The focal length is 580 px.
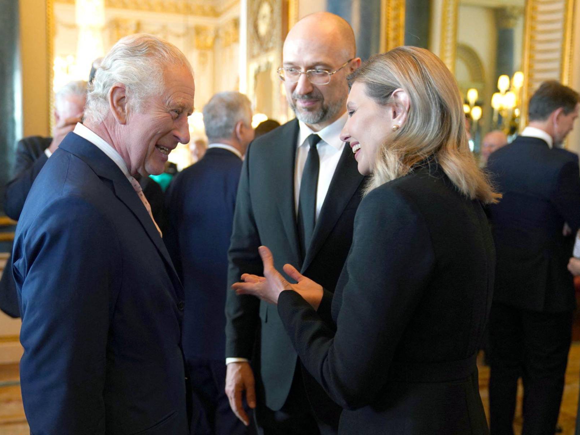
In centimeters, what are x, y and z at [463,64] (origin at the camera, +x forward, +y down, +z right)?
(679, -180, 204)

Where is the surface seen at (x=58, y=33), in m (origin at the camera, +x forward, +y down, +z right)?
(10.61, -3.39, -4.27)

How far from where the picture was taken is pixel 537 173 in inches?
120

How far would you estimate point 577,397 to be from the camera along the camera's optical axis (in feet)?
13.7

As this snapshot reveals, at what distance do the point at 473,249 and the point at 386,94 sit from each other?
40 cm

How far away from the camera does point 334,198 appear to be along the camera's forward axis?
1738 millimetres

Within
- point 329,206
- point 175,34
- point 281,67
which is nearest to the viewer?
point 329,206

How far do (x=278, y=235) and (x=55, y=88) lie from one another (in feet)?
30.3

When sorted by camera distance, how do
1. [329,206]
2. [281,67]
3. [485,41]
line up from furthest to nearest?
[485,41]
[281,67]
[329,206]

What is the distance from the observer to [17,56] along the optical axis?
4.39 m

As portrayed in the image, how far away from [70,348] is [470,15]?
6.67m

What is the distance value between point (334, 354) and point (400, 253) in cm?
27

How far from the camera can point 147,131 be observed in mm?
1377

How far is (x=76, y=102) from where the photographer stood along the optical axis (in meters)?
2.82

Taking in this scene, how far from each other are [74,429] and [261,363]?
891mm

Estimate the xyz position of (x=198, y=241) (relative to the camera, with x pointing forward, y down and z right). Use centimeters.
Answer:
(292, 12, -46)

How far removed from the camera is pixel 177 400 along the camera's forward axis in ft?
4.51

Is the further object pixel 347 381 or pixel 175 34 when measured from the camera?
pixel 175 34

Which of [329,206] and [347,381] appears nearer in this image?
[347,381]

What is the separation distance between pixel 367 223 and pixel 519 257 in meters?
2.24

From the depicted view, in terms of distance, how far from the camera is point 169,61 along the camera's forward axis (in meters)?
1.37

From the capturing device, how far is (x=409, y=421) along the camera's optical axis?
1.22m

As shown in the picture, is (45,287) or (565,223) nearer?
(45,287)
